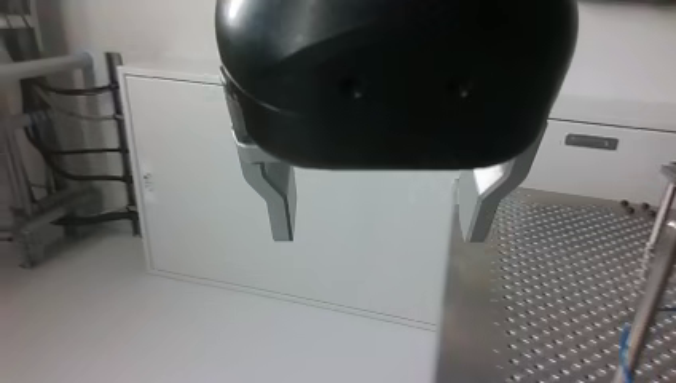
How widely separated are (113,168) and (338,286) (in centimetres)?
98.0

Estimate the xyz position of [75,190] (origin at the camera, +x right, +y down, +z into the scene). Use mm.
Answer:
(-1012, -60, 1838)

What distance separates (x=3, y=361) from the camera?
1.297m

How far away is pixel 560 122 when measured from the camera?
1.165 m

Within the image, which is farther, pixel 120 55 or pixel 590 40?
pixel 120 55

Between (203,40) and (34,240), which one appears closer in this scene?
(203,40)

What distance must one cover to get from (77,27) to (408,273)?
1388mm

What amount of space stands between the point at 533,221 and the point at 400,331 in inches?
35.44

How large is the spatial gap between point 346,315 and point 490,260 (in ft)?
3.417

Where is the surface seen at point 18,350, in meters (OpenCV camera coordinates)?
(-0.898, 0.396, 1.337)

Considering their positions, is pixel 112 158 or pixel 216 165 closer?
pixel 216 165

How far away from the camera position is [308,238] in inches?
58.69

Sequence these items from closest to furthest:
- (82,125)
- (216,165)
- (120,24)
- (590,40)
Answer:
(590,40)
(216,165)
(120,24)
(82,125)

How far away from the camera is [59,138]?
176.7cm

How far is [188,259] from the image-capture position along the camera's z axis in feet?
5.405

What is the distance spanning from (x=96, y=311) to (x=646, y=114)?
5.366 ft

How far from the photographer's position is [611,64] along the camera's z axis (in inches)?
51.41

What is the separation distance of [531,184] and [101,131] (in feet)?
4.871

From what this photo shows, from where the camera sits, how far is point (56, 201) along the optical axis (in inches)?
69.24

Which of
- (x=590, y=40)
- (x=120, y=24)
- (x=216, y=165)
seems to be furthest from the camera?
(x=120, y=24)

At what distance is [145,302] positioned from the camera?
1.564m

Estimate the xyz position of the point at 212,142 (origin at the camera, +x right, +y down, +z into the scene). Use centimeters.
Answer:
(-38.9, -19.0, 144.2)

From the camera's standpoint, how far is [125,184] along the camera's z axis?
1840 millimetres
